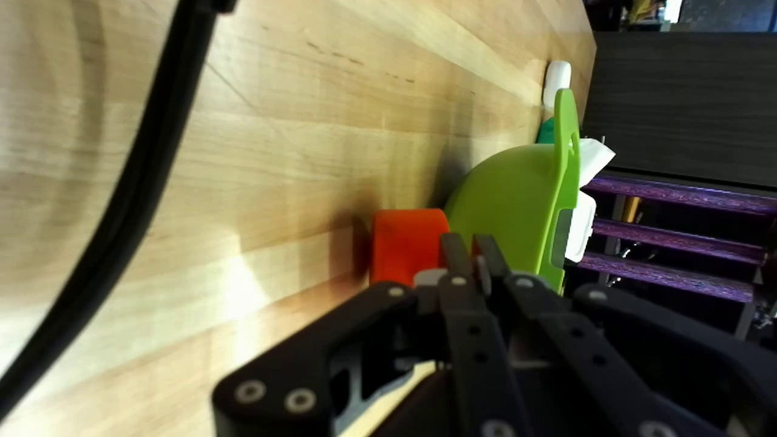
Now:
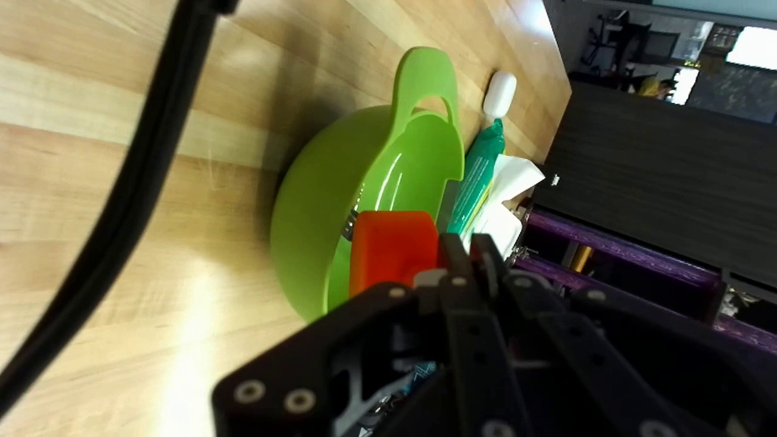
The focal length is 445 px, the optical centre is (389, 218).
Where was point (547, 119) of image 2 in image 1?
[582, 81]
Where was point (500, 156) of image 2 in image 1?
hidden
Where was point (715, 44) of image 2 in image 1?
out of view
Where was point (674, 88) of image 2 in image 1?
[665, 3]
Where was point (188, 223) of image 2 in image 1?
hidden
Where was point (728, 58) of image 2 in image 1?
out of view
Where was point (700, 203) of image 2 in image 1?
[746, 127]
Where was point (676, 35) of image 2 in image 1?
out of view
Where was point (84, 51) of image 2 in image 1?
[313, 212]
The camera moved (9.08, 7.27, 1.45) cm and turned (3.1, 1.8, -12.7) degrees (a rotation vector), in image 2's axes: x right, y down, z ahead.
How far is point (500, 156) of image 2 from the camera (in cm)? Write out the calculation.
Same point in image 1: hidden, so can't triangulate
Depth ≈ 62.2 cm
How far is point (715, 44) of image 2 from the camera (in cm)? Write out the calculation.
Same point in image 1: out of view, so can't triangulate
Depth ≈ 452.0 cm
